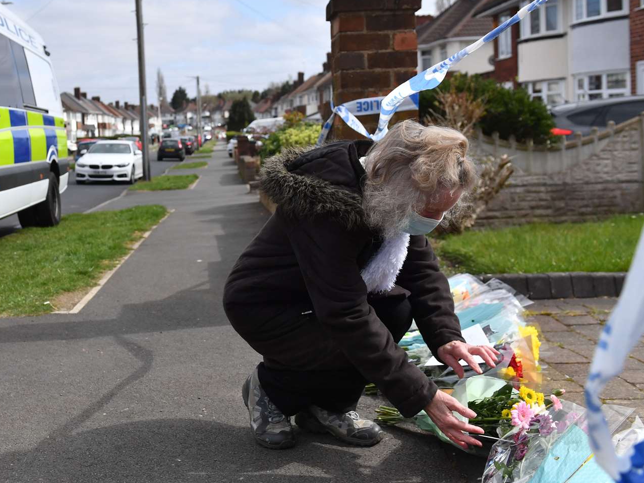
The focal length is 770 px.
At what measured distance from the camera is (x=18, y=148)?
864 cm

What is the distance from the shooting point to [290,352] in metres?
3.13

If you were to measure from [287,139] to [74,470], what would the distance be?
8080 mm

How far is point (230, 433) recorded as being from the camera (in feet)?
11.2

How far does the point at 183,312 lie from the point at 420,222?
3.22 metres

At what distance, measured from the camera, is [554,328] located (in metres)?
5.09

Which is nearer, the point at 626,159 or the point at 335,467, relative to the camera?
the point at 335,467

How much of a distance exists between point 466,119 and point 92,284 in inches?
169

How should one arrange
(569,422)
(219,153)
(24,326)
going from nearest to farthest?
(569,422) < (24,326) < (219,153)

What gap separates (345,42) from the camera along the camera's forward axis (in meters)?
5.86

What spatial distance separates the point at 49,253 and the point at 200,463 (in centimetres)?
540

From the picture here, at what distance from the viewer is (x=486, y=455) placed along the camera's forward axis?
303 cm

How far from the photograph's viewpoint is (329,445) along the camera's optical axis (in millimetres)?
3297

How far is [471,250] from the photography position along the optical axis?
22.3 ft

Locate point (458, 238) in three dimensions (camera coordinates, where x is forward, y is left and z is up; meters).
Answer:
(7.69, -1.35, 0.03)

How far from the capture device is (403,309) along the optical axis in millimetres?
3236

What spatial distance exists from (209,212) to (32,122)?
155 inches

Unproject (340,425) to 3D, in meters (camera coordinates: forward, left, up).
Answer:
(3.27, -0.08, -0.78)

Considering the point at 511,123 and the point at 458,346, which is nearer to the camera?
the point at 458,346

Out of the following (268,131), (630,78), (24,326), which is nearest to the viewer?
(24,326)

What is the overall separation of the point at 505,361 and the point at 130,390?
1.87m

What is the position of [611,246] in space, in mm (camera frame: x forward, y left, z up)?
(7069, -2618, -42)

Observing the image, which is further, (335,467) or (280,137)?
(280,137)
